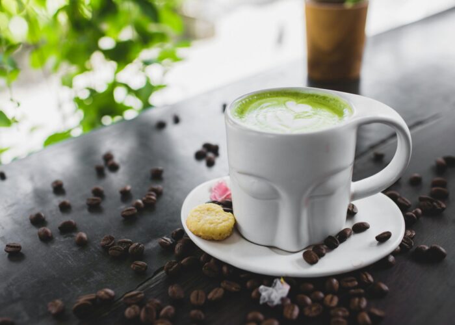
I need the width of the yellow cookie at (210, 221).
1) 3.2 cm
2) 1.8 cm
1) 3.2 cm
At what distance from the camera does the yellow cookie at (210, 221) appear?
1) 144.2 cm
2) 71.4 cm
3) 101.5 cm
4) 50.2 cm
4) 50.2 cm
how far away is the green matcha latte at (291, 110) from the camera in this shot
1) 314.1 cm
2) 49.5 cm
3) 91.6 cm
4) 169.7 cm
2) 49.5 cm
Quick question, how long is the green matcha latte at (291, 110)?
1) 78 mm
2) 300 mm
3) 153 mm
1) 78 mm
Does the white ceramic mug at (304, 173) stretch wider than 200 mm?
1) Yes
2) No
2) No
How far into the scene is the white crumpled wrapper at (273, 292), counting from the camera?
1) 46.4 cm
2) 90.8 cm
1) 46.4 cm
